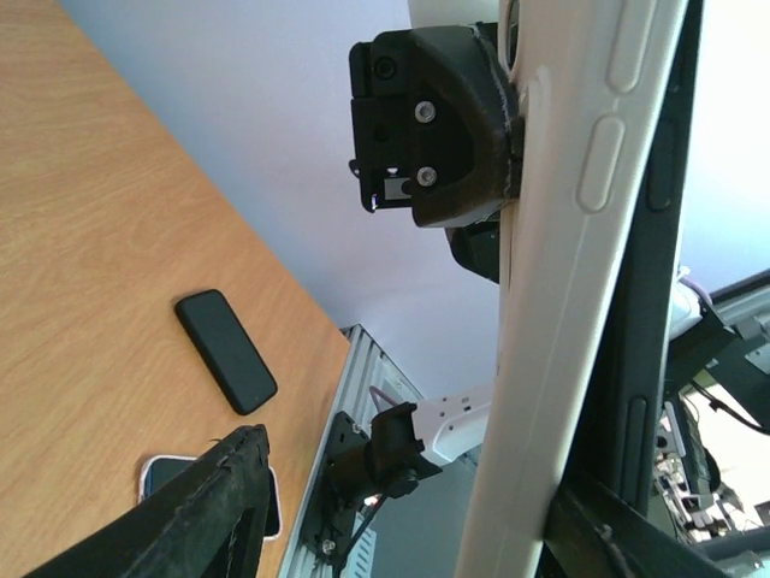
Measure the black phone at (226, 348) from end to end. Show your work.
Actual size ≈ 14.8 cm
Endpoints: (194, 295), (260, 405)
Size in pixels = √((260 − 194)² + (405 − 295)²) = 128 px
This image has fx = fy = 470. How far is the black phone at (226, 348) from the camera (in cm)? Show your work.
Depth = focal length × actual size ÷ size in pixels = 470 × 14.8 ÷ 128 = 54.3 cm
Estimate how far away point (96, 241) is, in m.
0.48
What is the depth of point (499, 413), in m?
0.07
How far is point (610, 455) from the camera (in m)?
0.07
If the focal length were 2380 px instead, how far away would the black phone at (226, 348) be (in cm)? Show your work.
Depth = focal length × actual size ÷ size in pixels = 2380 × 14.8 ÷ 128 = 275.2 cm
